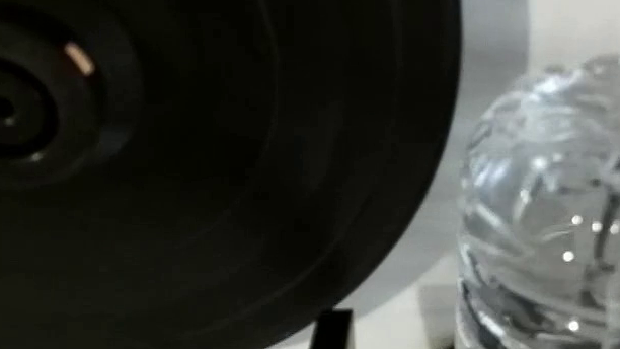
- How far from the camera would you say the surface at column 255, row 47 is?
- About 13.2 centimeters.
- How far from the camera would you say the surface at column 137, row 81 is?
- About 13.0 centimeters.
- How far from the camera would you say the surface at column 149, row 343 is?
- About 16.5 centimeters.
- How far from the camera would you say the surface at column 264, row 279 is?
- About 15.6 centimeters.
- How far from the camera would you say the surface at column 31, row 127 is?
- About 12.1 centimeters.
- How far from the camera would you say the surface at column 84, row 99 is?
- About 12.0 centimeters.
